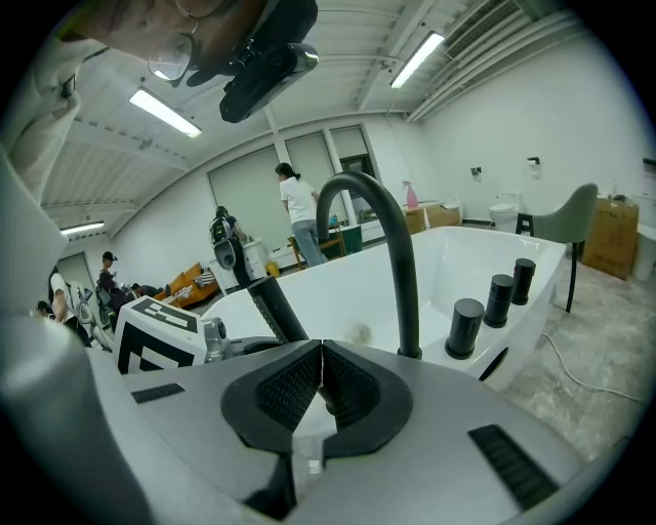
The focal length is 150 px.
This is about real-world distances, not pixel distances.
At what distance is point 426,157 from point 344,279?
3713 mm

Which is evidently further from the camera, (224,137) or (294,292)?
(224,137)

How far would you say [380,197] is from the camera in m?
0.138

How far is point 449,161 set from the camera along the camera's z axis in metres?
2.344

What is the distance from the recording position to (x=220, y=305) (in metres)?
0.712

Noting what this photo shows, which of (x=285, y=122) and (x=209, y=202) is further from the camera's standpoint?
(x=209, y=202)

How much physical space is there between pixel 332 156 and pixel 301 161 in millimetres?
596

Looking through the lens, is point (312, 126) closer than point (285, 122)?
No

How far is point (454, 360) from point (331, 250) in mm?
2120

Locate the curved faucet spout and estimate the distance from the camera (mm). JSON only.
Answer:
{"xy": [400, 238], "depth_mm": 138}

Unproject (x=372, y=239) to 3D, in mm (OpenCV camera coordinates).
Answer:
(942, -470, 3123)

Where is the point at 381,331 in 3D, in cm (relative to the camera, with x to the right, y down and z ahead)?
(30.7, 39.3, 80.3)

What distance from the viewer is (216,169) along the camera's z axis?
96.51 inches

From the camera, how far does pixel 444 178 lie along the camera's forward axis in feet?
8.698

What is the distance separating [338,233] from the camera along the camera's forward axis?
2.154 m

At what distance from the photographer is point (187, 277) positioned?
2.556 m

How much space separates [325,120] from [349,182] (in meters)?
3.457

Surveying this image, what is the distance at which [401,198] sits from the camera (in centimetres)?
288.2
